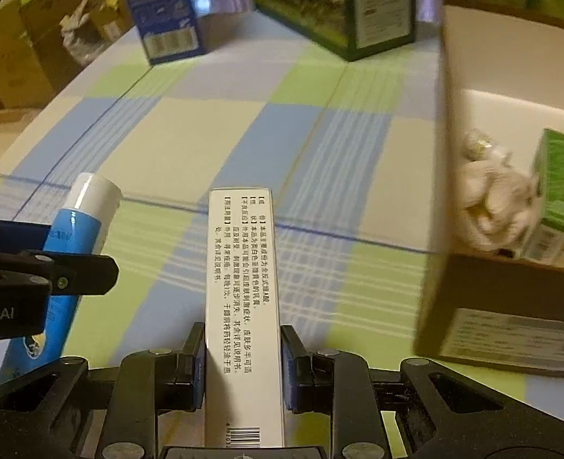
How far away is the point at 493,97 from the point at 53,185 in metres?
0.526

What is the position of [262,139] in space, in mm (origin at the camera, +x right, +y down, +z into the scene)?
(-20, -94, 421)

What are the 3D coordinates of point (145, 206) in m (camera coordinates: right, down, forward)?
(-0.129, -0.022, 0.377)

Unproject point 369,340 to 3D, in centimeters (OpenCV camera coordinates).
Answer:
(6.1, 7.5, 27.1)

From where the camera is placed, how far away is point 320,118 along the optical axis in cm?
43.4

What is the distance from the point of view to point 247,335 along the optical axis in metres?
0.116

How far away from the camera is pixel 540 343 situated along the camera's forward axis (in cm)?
20.1

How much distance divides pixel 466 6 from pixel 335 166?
235 millimetres

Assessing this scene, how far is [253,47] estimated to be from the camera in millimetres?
561

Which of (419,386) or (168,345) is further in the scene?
(168,345)

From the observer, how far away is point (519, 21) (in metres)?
0.349

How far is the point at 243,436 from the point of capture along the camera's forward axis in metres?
0.100

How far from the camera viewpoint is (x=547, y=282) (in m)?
0.161

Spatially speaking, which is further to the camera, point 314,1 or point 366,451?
point 314,1

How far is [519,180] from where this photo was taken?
0.272m

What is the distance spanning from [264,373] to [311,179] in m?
0.281

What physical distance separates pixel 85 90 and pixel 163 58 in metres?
0.133

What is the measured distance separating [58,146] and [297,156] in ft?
1.025

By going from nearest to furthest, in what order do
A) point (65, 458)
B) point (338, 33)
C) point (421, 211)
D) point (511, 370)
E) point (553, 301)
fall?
point (65, 458)
point (553, 301)
point (511, 370)
point (421, 211)
point (338, 33)

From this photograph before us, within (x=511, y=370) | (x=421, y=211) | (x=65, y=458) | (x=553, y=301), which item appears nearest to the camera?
(x=65, y=458)

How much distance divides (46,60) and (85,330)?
1049 mm

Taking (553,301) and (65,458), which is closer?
(65,458)

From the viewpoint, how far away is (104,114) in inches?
19.71
